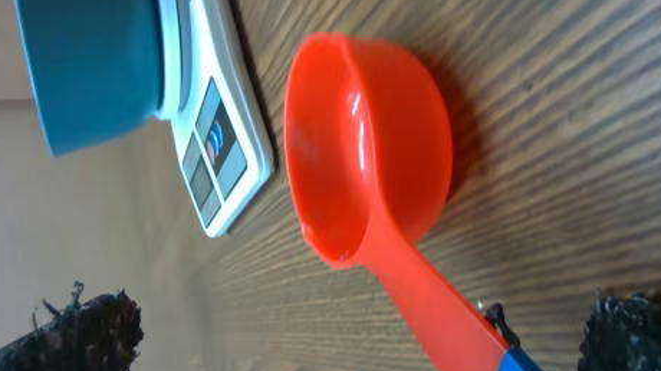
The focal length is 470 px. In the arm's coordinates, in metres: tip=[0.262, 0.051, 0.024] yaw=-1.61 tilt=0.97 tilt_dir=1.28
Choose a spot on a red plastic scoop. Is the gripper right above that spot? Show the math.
Red plastic scoop: pixel (387, 183)
Where the gripper would land: (500, 269)
Offset right in the picture: about -0.014 m
Offset up in the picture: about 0.023 m
Picture right, in the arm's axes = (cos(yaw), sin(yaw)) = (cos(-1.61), sin(-1.61)) = (-0.039, -0.999)
Picture up, in the arm's axes = (-sin(yaw), cos(yaw)) = (0.999, -0.039)
Move = offset right * picture right + offset up * picture up = -0.014 * (-0.039, -0.999) + 0.023 * (0.999, -0.039) = (0.024, 0.013) m
Goal = tip + move = (0.262, 0.051) + (0.024, 0.013) = (0.286, 0.064) m
Length of the move = sqrt(0.024^2 + 0.013^2) = 0.027 m
Lined up (within 0.02 m)? 0.027 >= 0.02, so no
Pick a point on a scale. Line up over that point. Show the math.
Scale: pixel (210, 110)
Where the gripper would land: (500, 269)
Offset right in the picture: about -0.192 m
Offset up in the picture: about 0.018 m
Picture right, in the arm's axes = (cos(yaw), sin(yaw)) = (cos(-1.61), sin(-1.61)) = (-0.039, -0.999)
Picture up, in the arm's axes = (-sin(yaw), cos(yaw)) = (0.999, -0.039)
Move = offset right * picture right + offset up * picture up = -0.192 * (-0.039, -0.999) + 0.018 * (0.999, -0.039) = (0.025, 0.191) m
Goal = tip + move = (0.262, 0.051) + (0.025, 0.191) = (0.287, 0.242) m
Length of the move = sqrt(0.025^2 + 0.191^2) = 0.193 m
Lined up before the move (within 0.02 m)? 0.193 >= 0.02, so no
